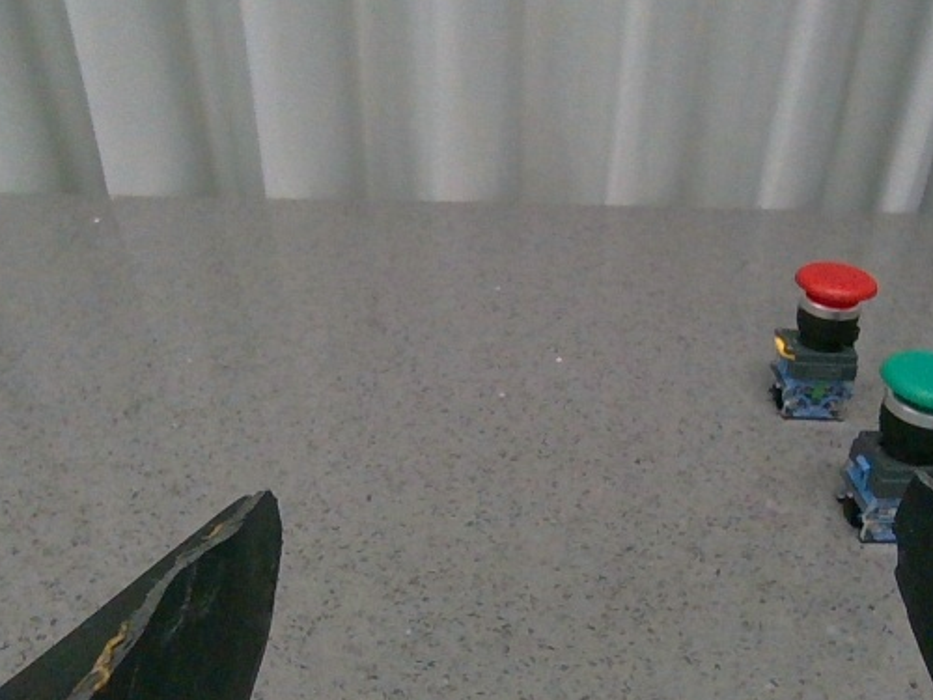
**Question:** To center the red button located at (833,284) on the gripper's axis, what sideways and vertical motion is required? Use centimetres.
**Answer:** right 14.7 / down 7.9

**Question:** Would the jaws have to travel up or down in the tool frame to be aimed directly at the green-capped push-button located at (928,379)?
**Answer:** down

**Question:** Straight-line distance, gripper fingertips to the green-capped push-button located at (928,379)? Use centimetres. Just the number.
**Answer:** 23.6

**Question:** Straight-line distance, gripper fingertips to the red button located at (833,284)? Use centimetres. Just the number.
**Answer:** 29.6

